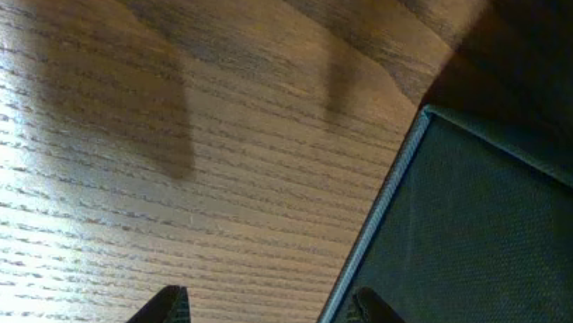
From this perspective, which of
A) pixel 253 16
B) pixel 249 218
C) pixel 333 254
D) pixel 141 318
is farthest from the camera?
pixel 333 254

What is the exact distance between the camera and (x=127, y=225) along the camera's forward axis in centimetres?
11.3

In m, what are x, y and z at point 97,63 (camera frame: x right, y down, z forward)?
(-0.039, -0.020, 0.092)

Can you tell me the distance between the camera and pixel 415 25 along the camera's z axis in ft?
0.388

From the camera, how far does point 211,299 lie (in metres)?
0.136

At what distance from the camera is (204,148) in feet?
0.365

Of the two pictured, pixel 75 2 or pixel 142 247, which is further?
pixel 142 247

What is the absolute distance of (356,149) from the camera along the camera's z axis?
0.428ft

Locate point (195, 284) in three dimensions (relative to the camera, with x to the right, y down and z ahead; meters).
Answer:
(-0.026, 0.035, 0.131)

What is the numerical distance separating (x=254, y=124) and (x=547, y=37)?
9.5 cm

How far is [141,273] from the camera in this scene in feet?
0.398

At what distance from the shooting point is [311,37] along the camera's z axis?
0.356 feet

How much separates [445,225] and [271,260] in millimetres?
51

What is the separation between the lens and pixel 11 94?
8.8 cm

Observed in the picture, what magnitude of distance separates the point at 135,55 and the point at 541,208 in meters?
0.097

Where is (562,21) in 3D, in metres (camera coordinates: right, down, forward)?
(0.083, -0.042, 0.139)

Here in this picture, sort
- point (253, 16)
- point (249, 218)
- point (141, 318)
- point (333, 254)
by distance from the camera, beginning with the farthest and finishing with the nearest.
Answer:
1. point (333, 254)
2. point (249, 218)
3. point (253, 16)
4. point (141, 318)

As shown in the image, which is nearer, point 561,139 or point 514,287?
point 514,287

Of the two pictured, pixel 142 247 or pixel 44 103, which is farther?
pixel 142 247

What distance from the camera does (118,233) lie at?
0.113m

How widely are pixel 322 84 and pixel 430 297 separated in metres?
0.065

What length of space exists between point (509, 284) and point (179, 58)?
0.304 ft

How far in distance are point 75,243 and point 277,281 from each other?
0.062m
